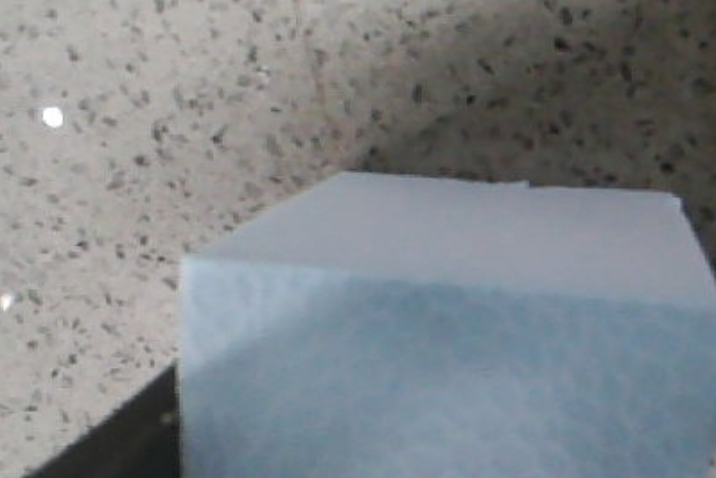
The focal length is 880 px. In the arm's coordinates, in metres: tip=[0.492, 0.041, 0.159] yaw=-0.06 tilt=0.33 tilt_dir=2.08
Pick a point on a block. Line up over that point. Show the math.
Block: pixel (453, 417)
Going straight down, the gripper lands at: (503, 403)
Error right in the image ≈ -0.002 m
Error up in the image ≈ 0.006 m
Image right, in the arm's axes = (cos(yaw), sin(yaw)) = (cos(-0.06), sin(-0.06)) = (0.998, -0.060)
Image up, in the arm's axes = (-sin(yaw), cos(yaw)) = (0.060, 0.998)
Move = error right · image right + error up · image up = -0.002 · (0.998, -0.060) + 0.006 · (0.060, 0.998) = (-0.002, 0.006) m
New position = tip + move = (0.492, 0.041) + (-0.002, 0.006) = (0.490, 0.047) m
Distance to move = √((-0.002)² + 0.006²) = 0.006 m
Already lined up (within 0.02 m)? 0.006 < 0.02, so yes
